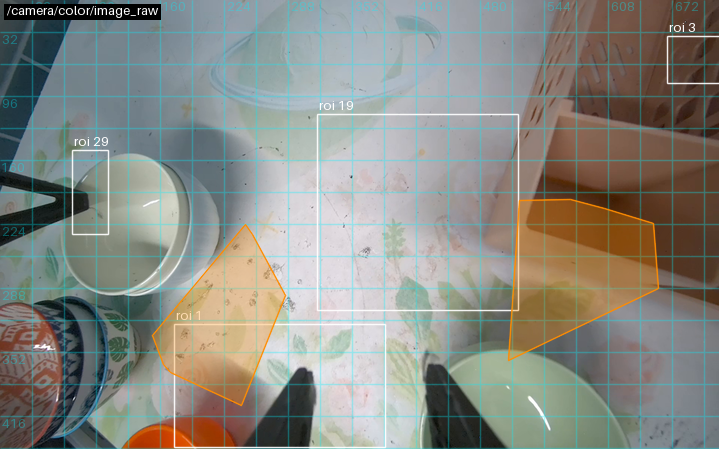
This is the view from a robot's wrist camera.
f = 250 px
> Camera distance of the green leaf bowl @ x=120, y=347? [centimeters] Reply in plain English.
Approximately 25.3 centimeters.
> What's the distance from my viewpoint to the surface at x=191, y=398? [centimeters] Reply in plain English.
Approximately 27.4 centimeters.
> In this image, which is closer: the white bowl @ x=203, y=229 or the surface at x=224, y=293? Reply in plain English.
Should be the white bowl @ x=203, y=229.
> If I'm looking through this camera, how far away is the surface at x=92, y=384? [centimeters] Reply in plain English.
The camera is 22.8 centimeters from the surface at x=92, y=384.
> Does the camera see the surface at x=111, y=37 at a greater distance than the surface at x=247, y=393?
Yes
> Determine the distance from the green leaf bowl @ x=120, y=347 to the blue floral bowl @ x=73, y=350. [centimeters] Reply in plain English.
Around 3.7 centimeters, point to point.
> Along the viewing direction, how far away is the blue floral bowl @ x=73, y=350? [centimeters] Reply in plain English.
That's 21.9 centimeters.
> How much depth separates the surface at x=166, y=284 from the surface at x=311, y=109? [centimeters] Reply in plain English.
5.3 centimeters.
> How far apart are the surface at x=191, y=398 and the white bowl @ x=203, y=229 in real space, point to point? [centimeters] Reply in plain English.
Looks like 17.8 centimeters.
